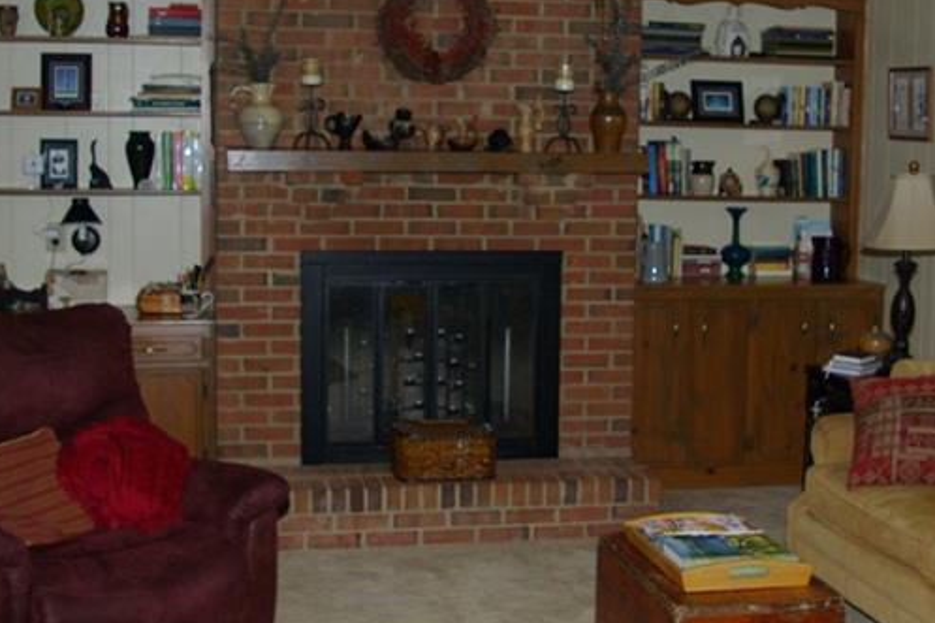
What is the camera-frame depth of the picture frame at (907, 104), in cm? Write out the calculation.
Edges: (910, 66), (910, 142)
Actual size across the line of sight ≈ 32.6 cm
Size in pixels = 142 − 66 = 76 px
Focal length ≈ 1440 px
Distance = focal length × actual size ÷ size in pixels = 1440 × 32.6 ÷ 76 = 617.7 cm
